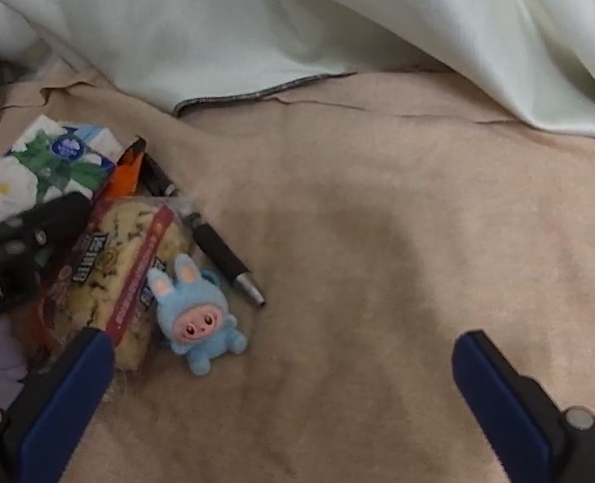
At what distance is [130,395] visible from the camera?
0.152m

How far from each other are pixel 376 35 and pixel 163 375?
0.237 meters

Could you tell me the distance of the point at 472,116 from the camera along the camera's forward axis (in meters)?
0.225

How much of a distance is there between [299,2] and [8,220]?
8.29 inches

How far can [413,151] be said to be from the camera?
21.7 cm

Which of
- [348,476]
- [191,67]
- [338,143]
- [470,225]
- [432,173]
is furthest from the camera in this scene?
[191,67]

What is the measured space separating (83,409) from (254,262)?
0.368ft

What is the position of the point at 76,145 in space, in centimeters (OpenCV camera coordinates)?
(-11.2, -4.7, 18.0)

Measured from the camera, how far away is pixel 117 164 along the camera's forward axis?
22.2cm

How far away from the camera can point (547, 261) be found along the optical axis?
166mm

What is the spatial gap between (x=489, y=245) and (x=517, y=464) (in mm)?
123

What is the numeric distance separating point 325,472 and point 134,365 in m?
0.083

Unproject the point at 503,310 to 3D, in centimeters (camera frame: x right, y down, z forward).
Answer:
(8.7, 3.0, 15.6)

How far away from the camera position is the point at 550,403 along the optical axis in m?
0.072

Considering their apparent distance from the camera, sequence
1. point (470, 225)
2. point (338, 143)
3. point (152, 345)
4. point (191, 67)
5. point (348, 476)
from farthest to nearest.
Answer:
1. point (191, 67)
2. point (338, 143)
3. point (470, 225)
4. point (152, 345)
5. point (348, 476)

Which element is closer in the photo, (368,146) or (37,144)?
(37,144)

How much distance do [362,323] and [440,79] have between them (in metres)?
0.173

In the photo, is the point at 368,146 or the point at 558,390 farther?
the point at 368,146

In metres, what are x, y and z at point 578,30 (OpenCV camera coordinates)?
(0.174, -0.124, 0.180)

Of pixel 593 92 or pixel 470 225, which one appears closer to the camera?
pixel 470 225

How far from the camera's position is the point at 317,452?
13.3 centimetres

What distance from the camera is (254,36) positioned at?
283 mm

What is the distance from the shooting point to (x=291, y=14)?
246 mm
